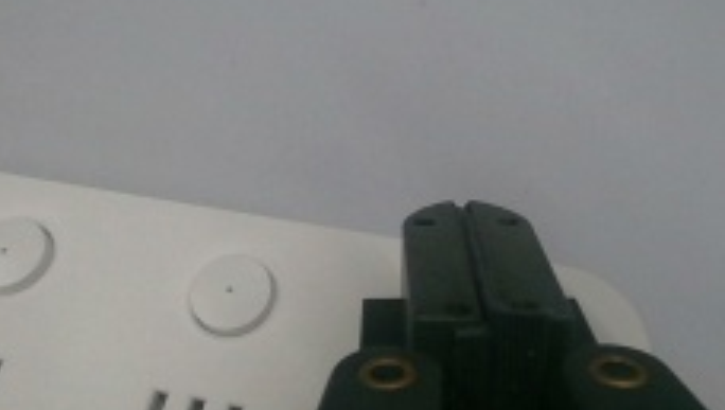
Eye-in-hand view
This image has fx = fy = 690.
Input: Seen from the camera, which is farther off, the strip at (x=33, y=360) or the point at (x=484, y=386)? Tell me briefly.
Output: The strip at (x=33, y=360).
Input: How far off is the point at (x=704, y=322) from the strip at (x=33, y=360) (centimeters)? Tell me briefly.
Output: Around 13.5 cm, point to point.
Input: I want to know how far the point at (x=46, y=325) is from the camera. (in centimeters) Tell me briefly.
Output: I'd say 12.0 cm.
